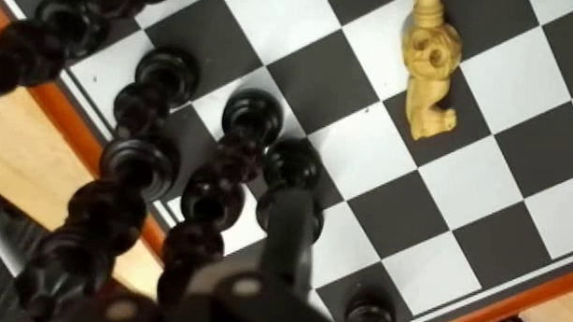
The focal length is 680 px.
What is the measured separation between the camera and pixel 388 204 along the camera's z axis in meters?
0.34

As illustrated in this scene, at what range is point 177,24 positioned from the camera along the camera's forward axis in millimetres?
308

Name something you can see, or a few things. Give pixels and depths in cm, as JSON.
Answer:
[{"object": "board", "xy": [463, 175], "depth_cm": 32.4}]

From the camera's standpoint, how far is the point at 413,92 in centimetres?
29.7

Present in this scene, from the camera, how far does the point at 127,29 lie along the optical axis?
31.2 centimetres

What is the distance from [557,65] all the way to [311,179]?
0.12 meters

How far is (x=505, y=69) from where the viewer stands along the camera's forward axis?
0.30m

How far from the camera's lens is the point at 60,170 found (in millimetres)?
372

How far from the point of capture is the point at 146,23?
310 mm

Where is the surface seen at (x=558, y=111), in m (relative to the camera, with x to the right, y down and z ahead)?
(0.126, -0.023, 0.305)

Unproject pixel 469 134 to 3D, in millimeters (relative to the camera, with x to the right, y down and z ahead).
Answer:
(86, -12, 315)

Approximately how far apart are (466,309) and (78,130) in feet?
0.71

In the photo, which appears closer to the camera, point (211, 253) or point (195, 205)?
point (211, 253)

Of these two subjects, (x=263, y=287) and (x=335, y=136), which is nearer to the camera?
(x=263, y=287)

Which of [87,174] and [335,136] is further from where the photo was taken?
[87,174]

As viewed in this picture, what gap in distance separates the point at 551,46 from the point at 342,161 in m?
0.11

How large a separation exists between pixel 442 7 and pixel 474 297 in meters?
0.16

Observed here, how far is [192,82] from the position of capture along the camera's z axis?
0.31 meters
